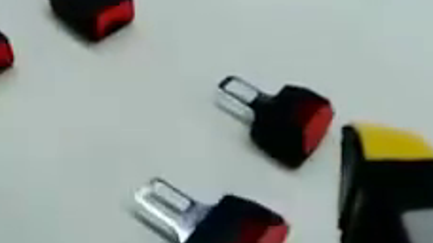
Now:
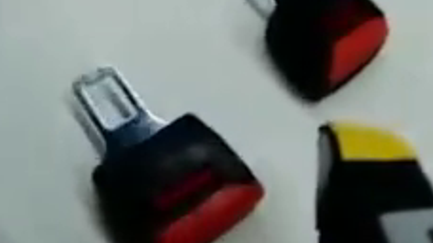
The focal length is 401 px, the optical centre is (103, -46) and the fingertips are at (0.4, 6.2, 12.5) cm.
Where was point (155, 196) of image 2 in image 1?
out of view
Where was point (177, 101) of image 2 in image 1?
[211, 189]
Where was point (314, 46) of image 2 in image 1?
[289, 133]
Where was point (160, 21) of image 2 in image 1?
[172, 139]
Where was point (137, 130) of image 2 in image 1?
[196, 212]
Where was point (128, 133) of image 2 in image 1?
[191, 216]
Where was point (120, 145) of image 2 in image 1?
[190, 224]
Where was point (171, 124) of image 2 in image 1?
[219, 203]
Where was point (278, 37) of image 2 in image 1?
[260, 133]
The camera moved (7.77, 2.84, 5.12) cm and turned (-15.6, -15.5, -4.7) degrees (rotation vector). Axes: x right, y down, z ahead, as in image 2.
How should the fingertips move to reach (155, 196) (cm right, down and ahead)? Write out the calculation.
In image 1: out of view, so can't triangulate
Estimated depth ≈ 11.2 cm
Right of the camera ≈ 1.7 cm
Down from the camera ≈ 7.8 cm
Offset = (right, down, depth) - fingertips = (1.7, 7.8, 11.2) - (0.4, 6.2, 12.5) = (1.3, 1.6, -1.3) cm
Between the fingers? maybe
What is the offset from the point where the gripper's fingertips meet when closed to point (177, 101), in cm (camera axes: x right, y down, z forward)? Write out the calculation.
In image 1: (211, 189)
Lens distortion: too large to triangulate
Estimated depth ≈ 16.8 cm
Right of the camera ≈ 3.3 cm
Down from the camera ≈ 6.5 cm
Offset = (right, down, depth) - fingertips = (3.3, 6.5, 16.8) - (0.4, 6.2, 12.5) = (2.9, 0.3, 4.3) cm
Between the fingers? no
